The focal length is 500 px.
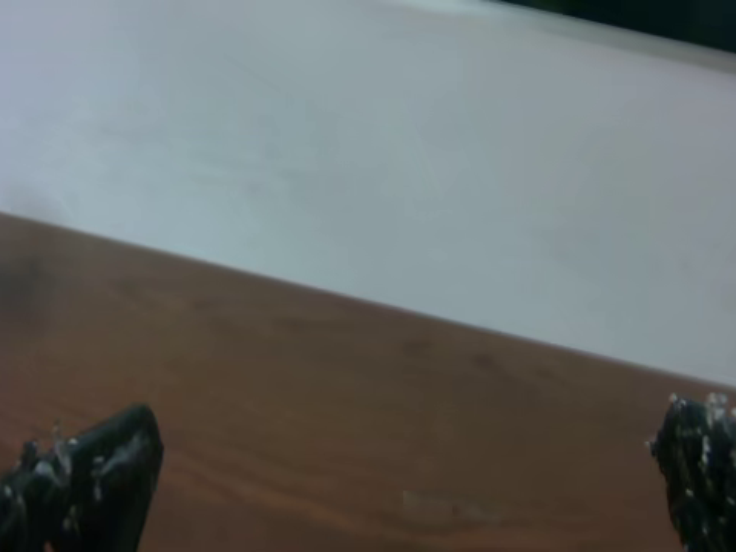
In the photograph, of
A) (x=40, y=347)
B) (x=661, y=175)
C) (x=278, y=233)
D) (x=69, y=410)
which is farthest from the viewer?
(x=278, y=233)

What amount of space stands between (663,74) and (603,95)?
2.50 inches

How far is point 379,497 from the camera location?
37.3cm

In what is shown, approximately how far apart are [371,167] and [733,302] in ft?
1.56

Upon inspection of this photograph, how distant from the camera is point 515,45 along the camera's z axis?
52.4 centimetres

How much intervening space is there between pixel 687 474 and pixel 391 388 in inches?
16.73

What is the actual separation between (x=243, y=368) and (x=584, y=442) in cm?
33.9

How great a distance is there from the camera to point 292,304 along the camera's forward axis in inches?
24.37

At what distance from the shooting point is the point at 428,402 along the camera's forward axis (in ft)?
1.60

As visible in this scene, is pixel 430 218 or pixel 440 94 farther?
pixel 430 218

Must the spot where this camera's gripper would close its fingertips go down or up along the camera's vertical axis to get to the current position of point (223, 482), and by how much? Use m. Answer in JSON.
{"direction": "down", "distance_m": 0.114}

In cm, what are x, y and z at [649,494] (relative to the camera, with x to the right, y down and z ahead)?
(24.7, 19.2, 41.9)

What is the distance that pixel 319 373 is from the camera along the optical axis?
503 mm

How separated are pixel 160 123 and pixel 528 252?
1.569 feet

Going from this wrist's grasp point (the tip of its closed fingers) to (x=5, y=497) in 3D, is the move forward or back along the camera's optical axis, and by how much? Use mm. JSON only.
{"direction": "back", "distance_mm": 29}

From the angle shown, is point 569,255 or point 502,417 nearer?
point 502,417

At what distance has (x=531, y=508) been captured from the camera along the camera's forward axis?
0.39 meters

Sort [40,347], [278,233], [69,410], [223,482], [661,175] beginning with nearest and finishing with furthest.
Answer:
[223,482], [69,410], [40,347], [661,175], [278,233]

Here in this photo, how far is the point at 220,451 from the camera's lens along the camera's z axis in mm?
389

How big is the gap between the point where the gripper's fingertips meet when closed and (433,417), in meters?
0.39

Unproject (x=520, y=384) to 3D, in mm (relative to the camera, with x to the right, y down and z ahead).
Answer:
(170, 120, 544)

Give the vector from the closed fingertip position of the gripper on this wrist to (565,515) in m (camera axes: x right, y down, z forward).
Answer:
(0.151, 0.156, 0.290)

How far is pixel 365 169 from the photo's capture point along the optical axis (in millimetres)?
600

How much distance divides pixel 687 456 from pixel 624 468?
0.43 m

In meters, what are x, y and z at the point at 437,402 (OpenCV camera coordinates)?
(0.070, 0.125, 0.490)

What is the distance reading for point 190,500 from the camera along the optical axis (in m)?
0.35

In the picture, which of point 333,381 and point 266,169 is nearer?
point 333,381
